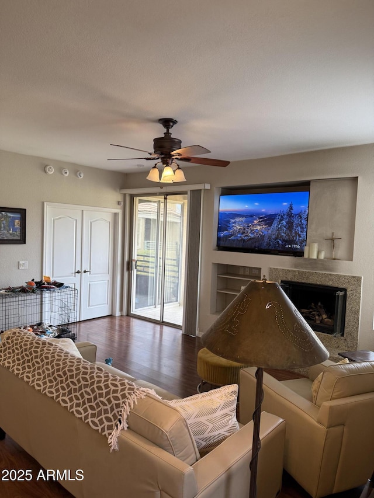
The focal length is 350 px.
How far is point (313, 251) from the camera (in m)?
4.336
